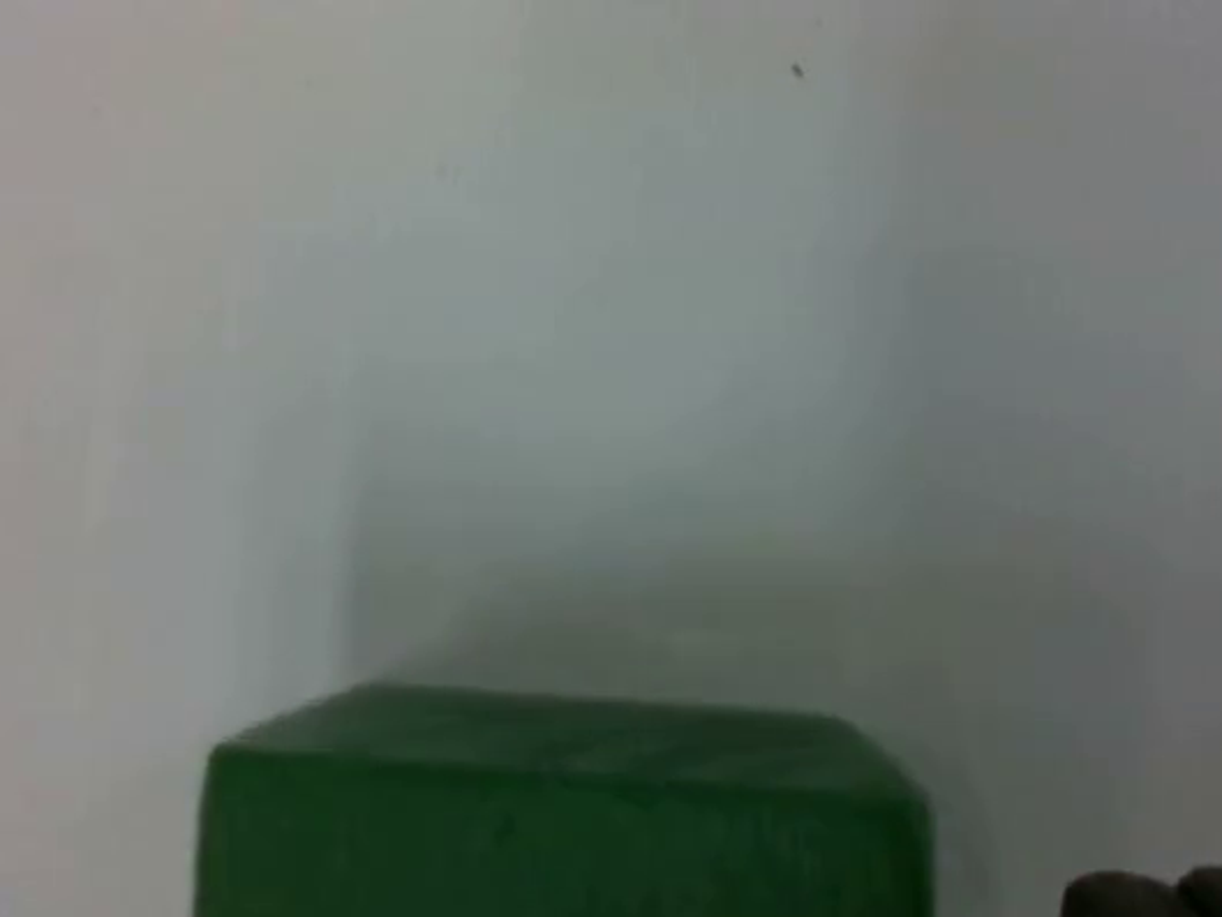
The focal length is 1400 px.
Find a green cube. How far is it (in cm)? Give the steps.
Position in the image: (477, 899)
Edges: (197, 897), (932, 897)
Apparent size = 932 - 197 = 735 px
Actual size ≈ 5.1 cm
Depth = focal length * actual size / apparent size = 1400 * 5.1 / 735 = 9.7 cm
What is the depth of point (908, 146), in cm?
14.7
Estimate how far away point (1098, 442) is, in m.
0.146
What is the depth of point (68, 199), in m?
0.152
